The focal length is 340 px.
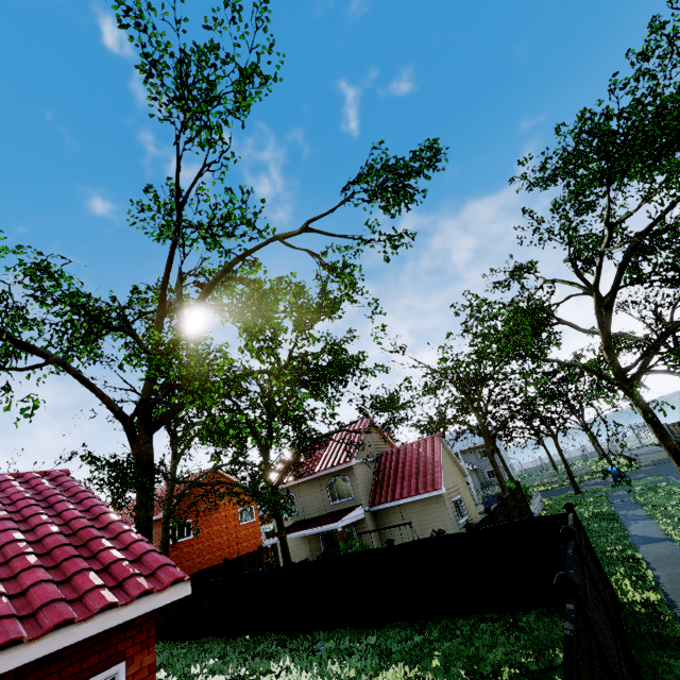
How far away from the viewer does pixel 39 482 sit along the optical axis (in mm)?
8547

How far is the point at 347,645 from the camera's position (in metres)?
11.1

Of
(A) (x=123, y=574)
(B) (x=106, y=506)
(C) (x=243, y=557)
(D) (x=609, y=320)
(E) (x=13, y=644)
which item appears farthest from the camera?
(C) (x=243, y=557)

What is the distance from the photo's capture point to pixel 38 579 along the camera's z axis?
521cm

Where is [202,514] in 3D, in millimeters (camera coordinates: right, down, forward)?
(-12115, 15390, 29938)

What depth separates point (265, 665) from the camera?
11031 millimetres

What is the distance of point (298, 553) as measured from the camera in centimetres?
2409

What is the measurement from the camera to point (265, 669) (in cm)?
1097

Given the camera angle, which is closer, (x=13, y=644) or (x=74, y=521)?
(x=13, y=644)

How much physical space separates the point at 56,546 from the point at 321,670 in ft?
27.0

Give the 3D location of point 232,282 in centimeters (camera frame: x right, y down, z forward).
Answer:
(-791, -425, 2494)

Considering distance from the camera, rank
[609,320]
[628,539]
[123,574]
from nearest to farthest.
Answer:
[123,574]
[609,320]
[628,539]

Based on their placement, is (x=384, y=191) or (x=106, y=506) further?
(x=384, y=191)

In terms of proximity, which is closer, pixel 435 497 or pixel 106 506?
pixel 106 506

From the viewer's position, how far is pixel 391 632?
421 inches

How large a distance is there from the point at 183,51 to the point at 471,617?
71.0 feet

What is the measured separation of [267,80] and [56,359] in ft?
46.8

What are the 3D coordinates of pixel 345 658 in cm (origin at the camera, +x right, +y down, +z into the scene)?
(17, 929, 992)

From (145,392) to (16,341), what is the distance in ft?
19.2

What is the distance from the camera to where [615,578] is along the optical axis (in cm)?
1053

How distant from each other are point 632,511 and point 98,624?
23444mm

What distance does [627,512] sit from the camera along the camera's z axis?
707 inches

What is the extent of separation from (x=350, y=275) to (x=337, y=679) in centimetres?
1792
